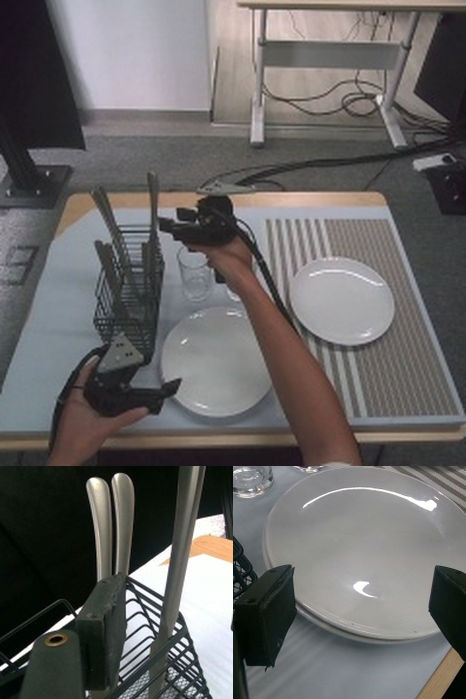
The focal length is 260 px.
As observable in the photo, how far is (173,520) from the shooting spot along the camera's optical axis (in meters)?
1.331

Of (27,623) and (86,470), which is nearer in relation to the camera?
(27,623)

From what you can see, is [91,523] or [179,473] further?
[91,523]

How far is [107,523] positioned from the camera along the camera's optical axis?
8.08 inches

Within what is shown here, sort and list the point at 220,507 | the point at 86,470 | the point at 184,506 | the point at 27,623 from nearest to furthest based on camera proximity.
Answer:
the point at 184,506
the point at 27,623
the point at 86,470
the point at 220,507

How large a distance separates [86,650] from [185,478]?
0.086 m

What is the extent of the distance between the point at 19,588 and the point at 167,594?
1.024 meters

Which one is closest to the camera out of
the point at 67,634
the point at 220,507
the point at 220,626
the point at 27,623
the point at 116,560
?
the point at 67,634

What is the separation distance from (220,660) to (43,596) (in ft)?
3.195

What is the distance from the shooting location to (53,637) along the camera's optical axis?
73mm

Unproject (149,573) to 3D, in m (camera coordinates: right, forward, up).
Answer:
(0.058, 0.432, 0.015)

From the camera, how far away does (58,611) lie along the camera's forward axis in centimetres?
119.5

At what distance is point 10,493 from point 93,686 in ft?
3.325

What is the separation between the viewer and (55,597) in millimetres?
1174

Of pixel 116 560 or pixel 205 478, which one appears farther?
pixel 205 478

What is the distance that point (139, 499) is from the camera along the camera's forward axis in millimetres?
1176

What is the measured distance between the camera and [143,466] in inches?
44.43

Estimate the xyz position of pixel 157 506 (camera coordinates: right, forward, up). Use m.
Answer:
(0.203, 1.245, 0.376)

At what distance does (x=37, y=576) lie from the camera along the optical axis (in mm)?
1106

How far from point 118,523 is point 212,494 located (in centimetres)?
129.8

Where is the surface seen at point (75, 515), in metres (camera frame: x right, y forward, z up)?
(-0.158, 1.073, 0.270)

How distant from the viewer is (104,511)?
0.671ft

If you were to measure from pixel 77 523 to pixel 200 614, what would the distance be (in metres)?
0.862
